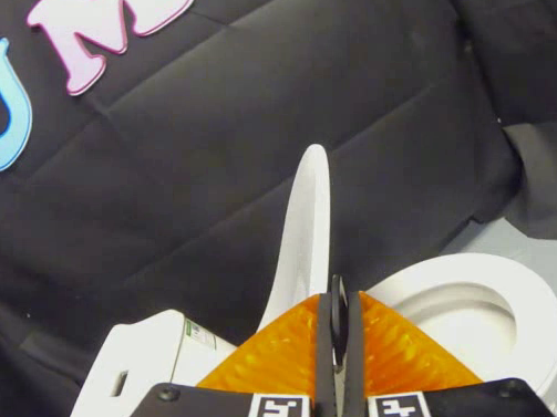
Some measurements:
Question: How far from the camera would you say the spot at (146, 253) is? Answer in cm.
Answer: 85.5

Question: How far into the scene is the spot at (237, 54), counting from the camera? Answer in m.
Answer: 0.680

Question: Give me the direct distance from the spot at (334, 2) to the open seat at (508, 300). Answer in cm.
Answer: 71.6

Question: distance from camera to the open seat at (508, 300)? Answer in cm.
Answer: 36.0

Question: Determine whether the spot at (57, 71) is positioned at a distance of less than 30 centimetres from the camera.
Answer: no

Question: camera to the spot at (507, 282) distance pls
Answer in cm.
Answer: 37.8

